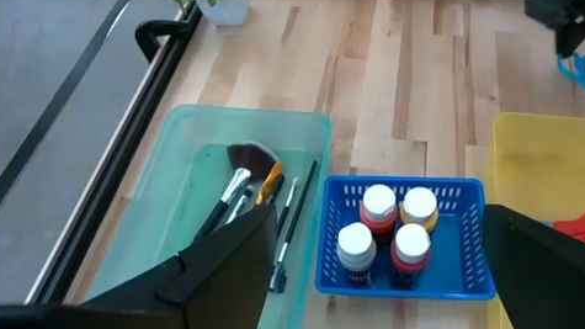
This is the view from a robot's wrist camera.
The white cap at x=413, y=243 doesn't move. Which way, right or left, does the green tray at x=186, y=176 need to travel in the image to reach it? right
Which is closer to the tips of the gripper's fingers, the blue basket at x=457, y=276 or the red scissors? blue basket
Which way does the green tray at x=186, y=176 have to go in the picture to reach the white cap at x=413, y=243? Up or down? down
